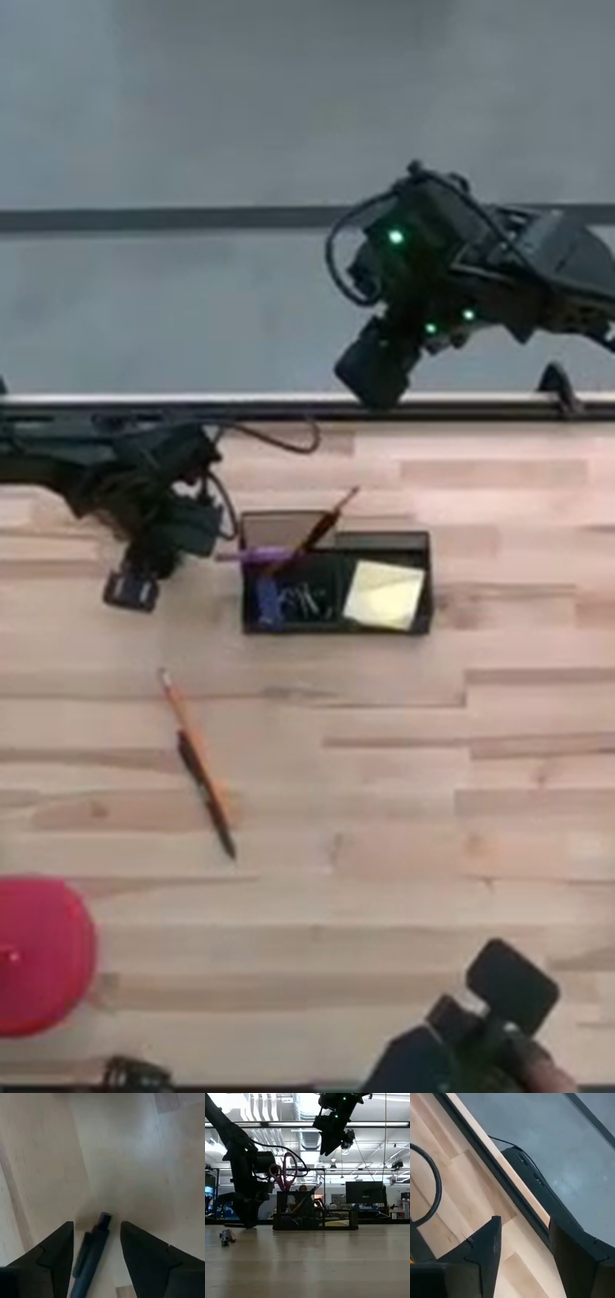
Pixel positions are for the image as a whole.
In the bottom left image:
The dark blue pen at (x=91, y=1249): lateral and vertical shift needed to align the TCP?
5 mm to the left / 6 mm down.

